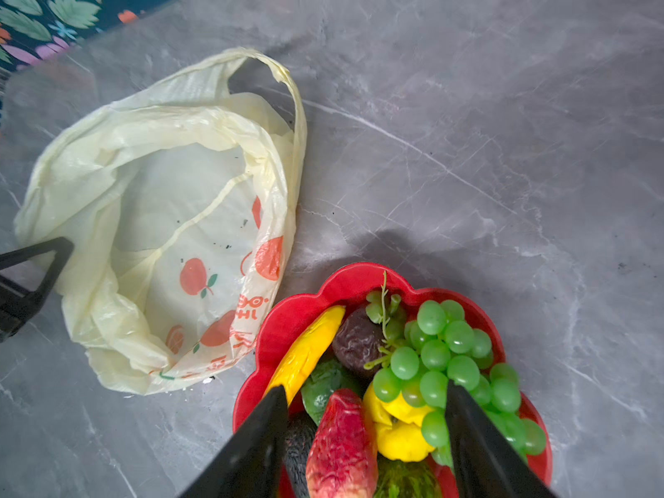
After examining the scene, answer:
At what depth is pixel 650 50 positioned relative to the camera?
0.704 ft

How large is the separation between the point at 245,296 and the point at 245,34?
339 mm

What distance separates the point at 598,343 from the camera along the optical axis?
0.209 meters

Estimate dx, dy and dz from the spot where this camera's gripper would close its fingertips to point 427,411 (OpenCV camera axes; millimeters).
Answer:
(57, 56, 94)

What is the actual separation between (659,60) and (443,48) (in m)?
0.185

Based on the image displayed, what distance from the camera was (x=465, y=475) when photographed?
0.060 metres

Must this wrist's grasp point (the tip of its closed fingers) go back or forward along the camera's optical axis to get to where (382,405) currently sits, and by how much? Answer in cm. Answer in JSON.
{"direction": "forward", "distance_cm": 10.9}

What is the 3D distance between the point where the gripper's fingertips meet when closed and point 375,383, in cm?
9.5

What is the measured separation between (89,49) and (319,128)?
0.481 m

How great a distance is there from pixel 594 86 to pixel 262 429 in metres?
0.348

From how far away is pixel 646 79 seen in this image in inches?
8.40

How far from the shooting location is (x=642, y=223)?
0.674 ft

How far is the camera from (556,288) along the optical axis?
0.736 ft

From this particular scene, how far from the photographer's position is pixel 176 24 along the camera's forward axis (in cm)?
44.3

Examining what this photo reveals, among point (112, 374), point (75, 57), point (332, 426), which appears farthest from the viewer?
point (75, 57)

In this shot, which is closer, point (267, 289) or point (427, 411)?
point (427, 411)

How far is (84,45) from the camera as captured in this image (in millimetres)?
523

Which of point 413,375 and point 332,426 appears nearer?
point 413,375

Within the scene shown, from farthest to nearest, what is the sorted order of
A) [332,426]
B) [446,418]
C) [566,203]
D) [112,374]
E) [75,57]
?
[75,57]
[112,374]
[566,203]
[332,426]
[446,418]

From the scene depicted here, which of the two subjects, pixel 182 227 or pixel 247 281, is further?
pixel 182 227

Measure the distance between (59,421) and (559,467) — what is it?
2.003 feet

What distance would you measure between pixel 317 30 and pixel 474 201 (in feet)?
0.907

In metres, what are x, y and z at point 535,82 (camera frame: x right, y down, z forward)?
(0.195, -0.148, 0.247)

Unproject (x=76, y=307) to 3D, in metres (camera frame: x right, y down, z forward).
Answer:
(-0.288, 0.061, 0.348)

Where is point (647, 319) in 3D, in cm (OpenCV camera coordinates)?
(25.0, 5.2, 19.9)

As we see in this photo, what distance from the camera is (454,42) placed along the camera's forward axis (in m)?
0.280

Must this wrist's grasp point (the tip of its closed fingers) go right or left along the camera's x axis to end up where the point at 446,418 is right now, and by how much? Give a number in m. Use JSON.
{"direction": "right", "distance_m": 0.021}
